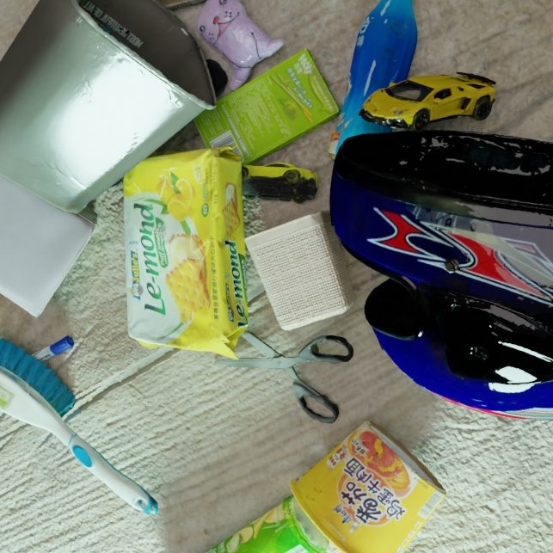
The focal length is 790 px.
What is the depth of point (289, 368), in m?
0.899
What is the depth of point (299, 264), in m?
0.830
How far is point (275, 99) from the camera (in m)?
0.905
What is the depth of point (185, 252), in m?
0.873
